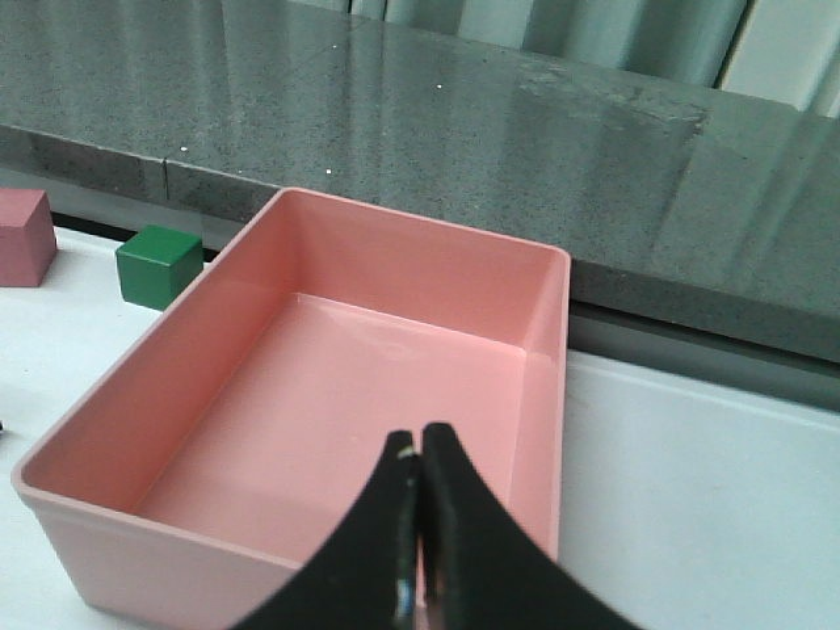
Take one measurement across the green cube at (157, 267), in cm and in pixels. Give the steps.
True size ≈ 6.8 cm
Opposite edges: (148, 307), (166, 229)
Size in the image = √((166 - 148)² + (307 - 229)²) = 80 px
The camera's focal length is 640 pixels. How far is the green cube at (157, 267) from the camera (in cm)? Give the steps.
Distance from the camera = focal length × true size / size in the image = 640 × 6.8 / 80 = 54.4 cm
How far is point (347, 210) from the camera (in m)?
0.52
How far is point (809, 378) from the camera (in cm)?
53.3
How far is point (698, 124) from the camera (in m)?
0.84
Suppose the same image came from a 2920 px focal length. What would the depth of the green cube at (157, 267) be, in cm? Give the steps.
Distance from the camera = focal length × true size / size in the image = 2920 × 6.8 / 80 = 248.2 cm
